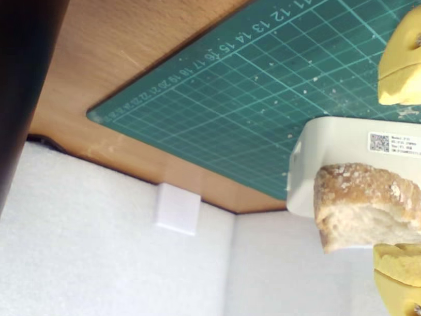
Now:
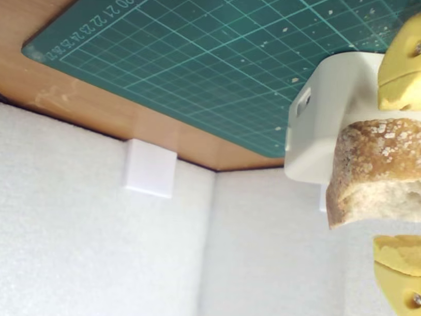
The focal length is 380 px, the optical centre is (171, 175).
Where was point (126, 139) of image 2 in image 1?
[157, 183]
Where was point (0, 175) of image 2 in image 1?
[57, 211]
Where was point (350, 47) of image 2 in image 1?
[325, 113]
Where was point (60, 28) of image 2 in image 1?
[117, 101]
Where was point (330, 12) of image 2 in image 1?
[304, 91]
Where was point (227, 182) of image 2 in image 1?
[245, 223]
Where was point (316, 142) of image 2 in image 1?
[304, 182]
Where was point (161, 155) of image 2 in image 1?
[186, 197]
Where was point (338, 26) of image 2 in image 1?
[313, 100]
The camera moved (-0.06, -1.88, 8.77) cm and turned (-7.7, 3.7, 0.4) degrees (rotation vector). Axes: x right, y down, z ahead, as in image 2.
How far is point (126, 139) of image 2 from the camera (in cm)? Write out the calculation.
In image 1: (157, 183)
Lens distortion: small
Corrected for the turn = (157, 183) rotated by (7.7, -3.7, -0.4) degrees = (132, 132)
Shift in y = 132 - 139 = -7 px, too small to triangulate
Depth ≈ 51.2 cm
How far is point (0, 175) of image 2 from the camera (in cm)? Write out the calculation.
In image 1: (57, 211)
Lens distortion: small
Corrected for the turn = (57, 211) rotated by (7.7, -3.7, -0.4) degrees = (30, 161)
Shift in x = 30 - 0 = 30 px
Pixels from centre = 30 - 171 = -141 px
Depth = (focal length × move right - pixels from centre × move ahead) / shift = (380 × (-0.06) - (-141) × 8.77) / 30 = (-22.8 - (-1236.57)) / 30 = 1213.77 / 30 = 40.5 cm
